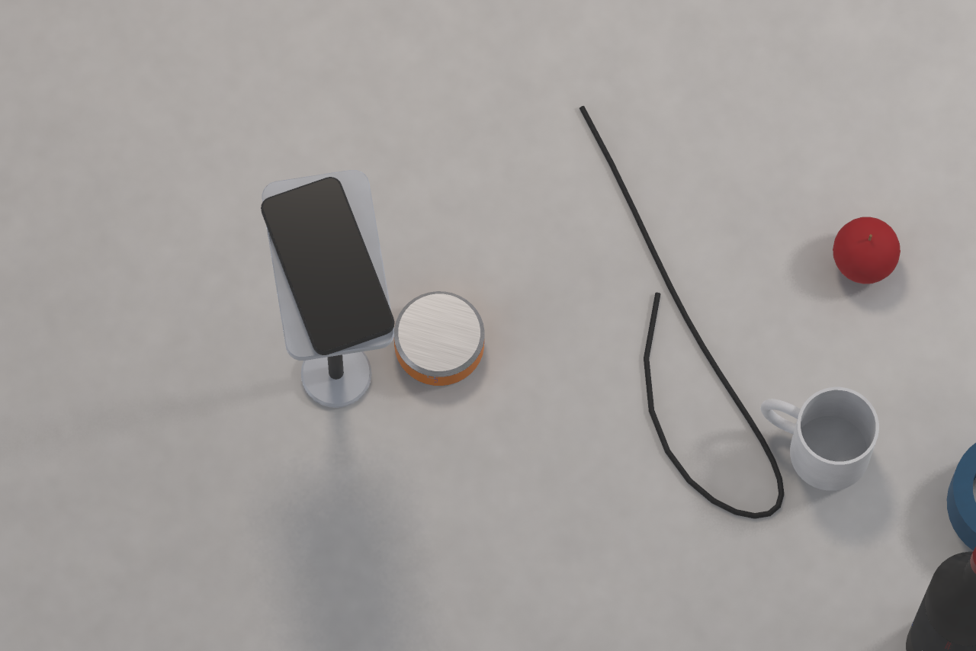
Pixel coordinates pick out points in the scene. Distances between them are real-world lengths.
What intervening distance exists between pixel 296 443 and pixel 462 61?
418 mm

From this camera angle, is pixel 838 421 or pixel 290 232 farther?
pixel 838 421

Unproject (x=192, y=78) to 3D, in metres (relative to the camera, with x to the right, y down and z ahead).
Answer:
(-0.285, -0.238, 3.782)

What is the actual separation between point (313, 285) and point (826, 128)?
63.5 cm

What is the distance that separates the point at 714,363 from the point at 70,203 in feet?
2.076

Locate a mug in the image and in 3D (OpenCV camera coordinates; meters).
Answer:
(829, 436), at (0.319, 0.104, 3.664)

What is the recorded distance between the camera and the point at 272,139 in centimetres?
376.2

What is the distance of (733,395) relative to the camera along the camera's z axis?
3.675m

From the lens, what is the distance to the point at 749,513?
11.931ft

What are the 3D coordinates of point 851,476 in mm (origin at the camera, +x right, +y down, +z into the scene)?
(336, 140, 3620)

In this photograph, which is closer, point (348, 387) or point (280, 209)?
point (280, 209)

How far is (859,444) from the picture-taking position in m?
3.662

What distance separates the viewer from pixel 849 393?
3.602 metres

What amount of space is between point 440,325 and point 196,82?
0.353m

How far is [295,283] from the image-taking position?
11.099 feet

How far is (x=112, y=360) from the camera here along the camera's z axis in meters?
3.685

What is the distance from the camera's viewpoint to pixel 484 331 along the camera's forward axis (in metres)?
3.666

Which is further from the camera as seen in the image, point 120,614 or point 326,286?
point 120,614
